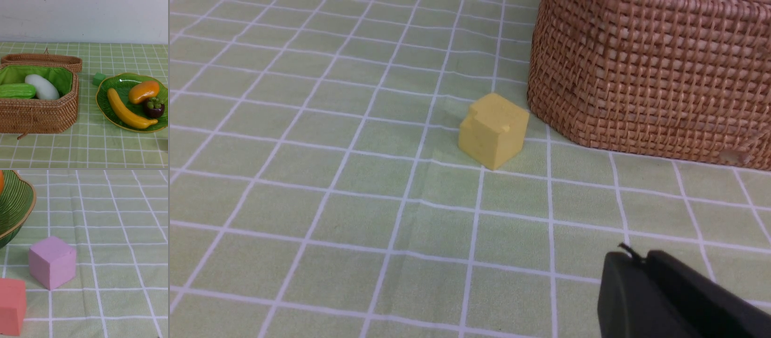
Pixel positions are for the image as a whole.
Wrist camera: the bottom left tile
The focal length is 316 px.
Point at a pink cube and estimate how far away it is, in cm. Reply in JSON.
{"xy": [52, 262], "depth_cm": 30.2}
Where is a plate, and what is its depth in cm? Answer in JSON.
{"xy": [13, 210], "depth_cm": 42.2}
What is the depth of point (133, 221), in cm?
43.8
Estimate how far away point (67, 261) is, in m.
0.32
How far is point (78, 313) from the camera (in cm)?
30.3
